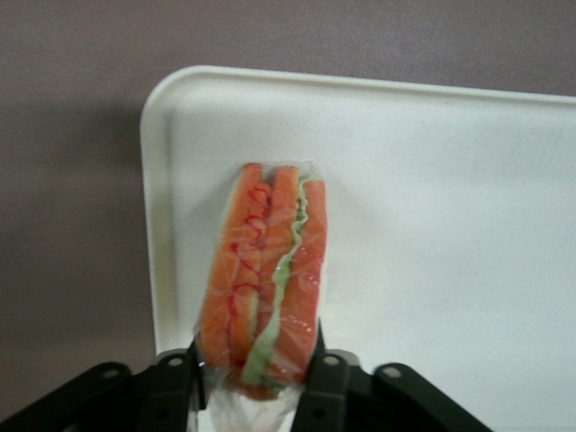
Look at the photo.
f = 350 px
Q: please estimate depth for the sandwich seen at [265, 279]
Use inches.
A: 5.1
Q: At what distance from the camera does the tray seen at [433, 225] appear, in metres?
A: 0.217
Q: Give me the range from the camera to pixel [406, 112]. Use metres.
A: 0.193
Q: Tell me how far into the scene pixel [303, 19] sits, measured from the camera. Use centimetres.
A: 17.6
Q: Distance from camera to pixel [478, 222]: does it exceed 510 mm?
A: Nope.
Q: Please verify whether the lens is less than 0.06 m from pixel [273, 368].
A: Nope.
